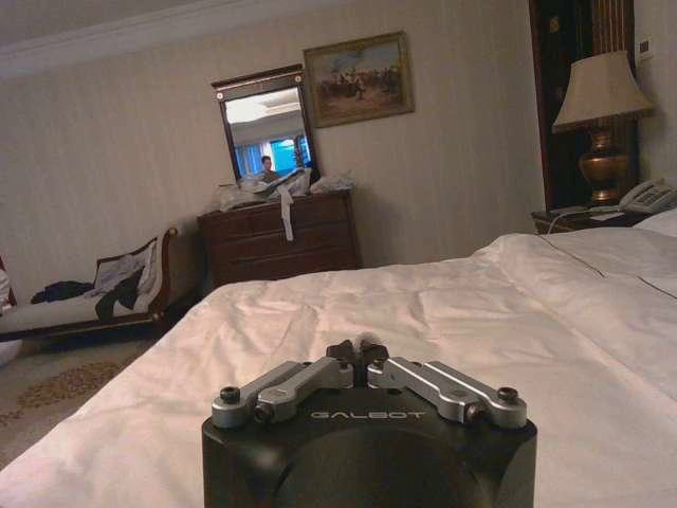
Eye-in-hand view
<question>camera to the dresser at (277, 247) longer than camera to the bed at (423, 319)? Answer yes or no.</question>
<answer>yes</answer>
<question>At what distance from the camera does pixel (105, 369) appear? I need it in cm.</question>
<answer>281.0 cm</answer>
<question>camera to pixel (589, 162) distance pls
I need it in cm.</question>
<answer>212.5 cm</answer>
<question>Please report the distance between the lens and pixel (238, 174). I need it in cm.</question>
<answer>350.3 cm</answer>
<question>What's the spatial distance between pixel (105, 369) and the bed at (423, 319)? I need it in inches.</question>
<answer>101.5 in</answer>
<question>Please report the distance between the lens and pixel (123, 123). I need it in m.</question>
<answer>3.545 m</answer>
